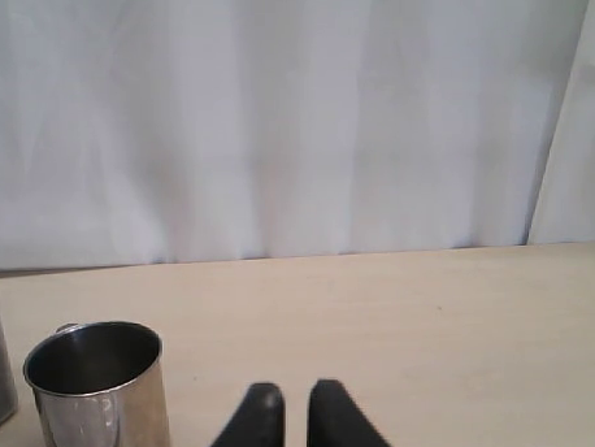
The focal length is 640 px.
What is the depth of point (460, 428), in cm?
45.7
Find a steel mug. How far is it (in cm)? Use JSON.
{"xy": [95, 378], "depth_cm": 44.2}
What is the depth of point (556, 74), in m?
0.658
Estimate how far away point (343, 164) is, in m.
0.685
